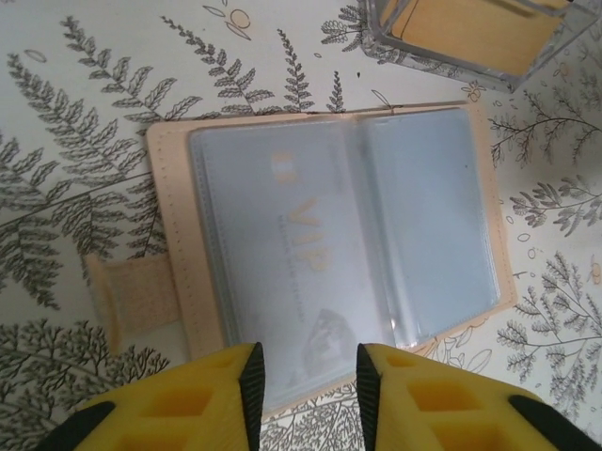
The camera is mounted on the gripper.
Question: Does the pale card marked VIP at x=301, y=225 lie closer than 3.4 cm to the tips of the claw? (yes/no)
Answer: No.

